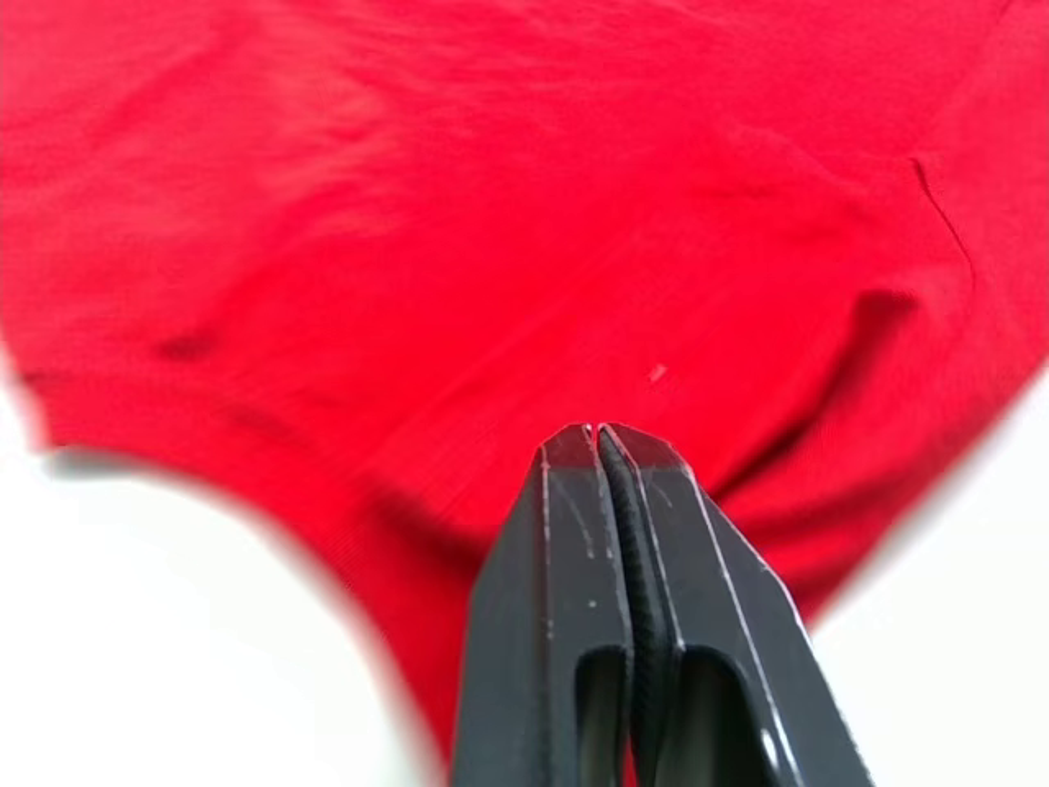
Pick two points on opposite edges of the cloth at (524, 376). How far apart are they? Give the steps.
Physical size: about 20.9 cm
Opposite edges: (22, 376), (1028, 376)
Size in the image = 1028 - 22 = 1006 px
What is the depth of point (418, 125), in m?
0.18
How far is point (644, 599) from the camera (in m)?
0.06
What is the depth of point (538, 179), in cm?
17.0
